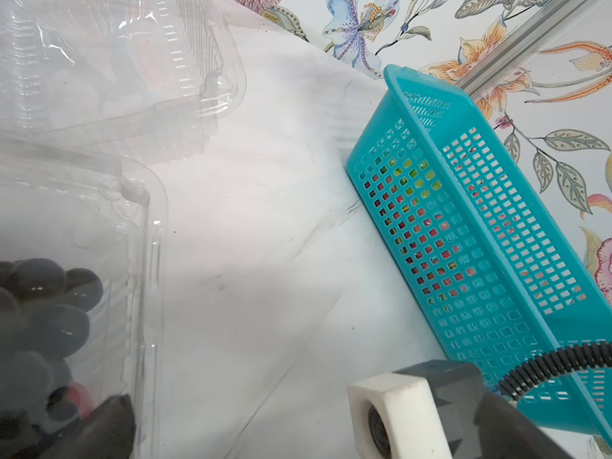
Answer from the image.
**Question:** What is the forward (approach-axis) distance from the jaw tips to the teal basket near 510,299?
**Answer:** Around 15.8 cm to go.

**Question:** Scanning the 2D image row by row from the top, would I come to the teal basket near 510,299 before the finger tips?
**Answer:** Yes.

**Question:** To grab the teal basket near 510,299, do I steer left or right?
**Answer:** I'd say right.

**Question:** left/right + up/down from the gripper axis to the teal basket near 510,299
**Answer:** It's 15.9 cm right and 9.3 cm down in the gripper's frame.

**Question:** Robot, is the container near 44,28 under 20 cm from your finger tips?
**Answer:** no

